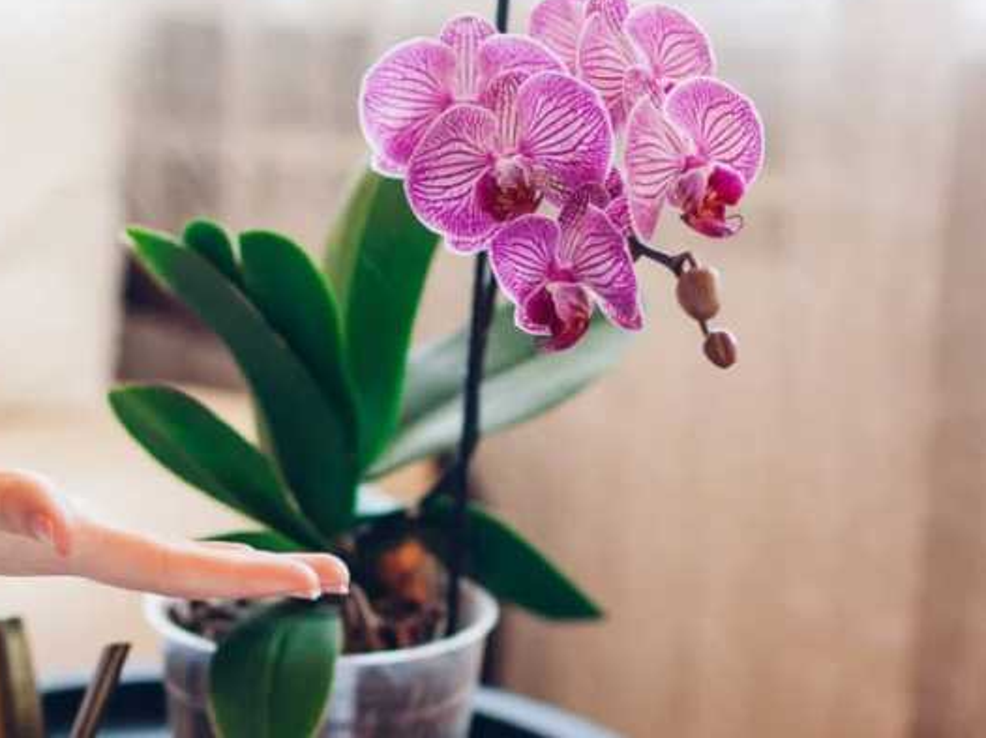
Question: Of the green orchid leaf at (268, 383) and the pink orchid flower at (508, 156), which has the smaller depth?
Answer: That's the pink orchid flower.

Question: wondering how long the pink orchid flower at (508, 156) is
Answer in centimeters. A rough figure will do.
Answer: Roughly 7 centimeters at its longest.

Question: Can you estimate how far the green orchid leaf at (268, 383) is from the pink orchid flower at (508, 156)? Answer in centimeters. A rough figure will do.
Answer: 22 centimeters

